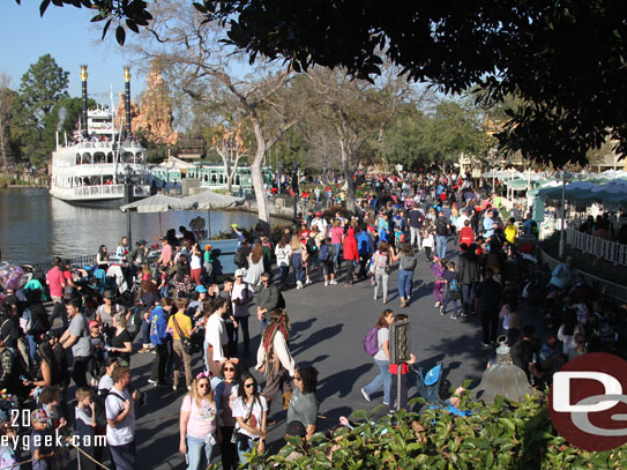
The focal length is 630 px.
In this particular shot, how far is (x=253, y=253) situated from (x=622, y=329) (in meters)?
7.00

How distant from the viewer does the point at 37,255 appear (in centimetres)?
3351

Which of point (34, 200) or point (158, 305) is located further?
point (34, 200)

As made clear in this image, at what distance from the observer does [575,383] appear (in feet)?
9.88

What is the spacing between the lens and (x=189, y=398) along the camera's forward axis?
604 cm

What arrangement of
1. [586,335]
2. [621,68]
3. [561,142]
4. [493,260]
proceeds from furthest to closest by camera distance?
[493,260], [586,335], [561,142], [621,68]

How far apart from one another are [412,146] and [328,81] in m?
37.3

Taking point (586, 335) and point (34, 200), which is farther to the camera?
point (34, 200)

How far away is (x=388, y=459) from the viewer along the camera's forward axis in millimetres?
3962

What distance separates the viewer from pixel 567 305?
424 inches

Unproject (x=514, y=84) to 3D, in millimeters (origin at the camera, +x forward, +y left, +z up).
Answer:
(7050, -2237, 1672)

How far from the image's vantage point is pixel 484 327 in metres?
10.7

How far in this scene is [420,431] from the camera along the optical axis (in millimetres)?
4308

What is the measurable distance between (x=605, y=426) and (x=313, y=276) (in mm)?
14389

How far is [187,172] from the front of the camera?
68740mm

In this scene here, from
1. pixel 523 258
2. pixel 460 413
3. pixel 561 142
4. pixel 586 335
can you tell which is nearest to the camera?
pixel 460 413

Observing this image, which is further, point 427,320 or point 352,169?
point 352,169

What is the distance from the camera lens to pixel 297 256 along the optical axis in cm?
1525

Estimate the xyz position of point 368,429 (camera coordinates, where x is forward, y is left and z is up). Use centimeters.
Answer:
(427, -37, -131)

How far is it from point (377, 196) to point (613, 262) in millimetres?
21960

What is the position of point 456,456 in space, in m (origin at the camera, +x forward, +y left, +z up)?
(4.06, -0.92, -1.42)

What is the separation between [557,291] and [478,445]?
29.8 feet

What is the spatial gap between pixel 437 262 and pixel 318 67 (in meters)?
14.4
